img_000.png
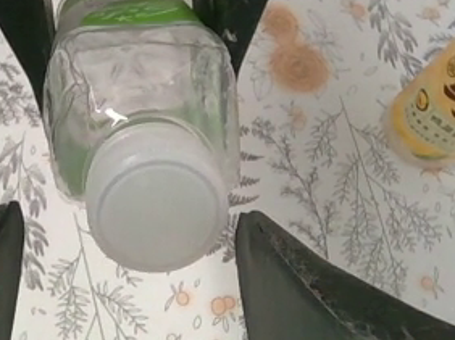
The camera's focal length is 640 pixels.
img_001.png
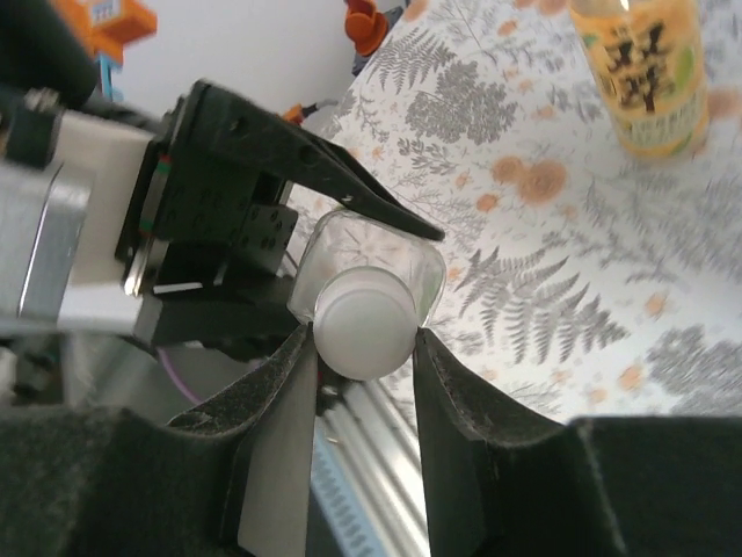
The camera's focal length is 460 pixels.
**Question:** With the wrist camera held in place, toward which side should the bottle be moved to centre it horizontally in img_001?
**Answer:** left

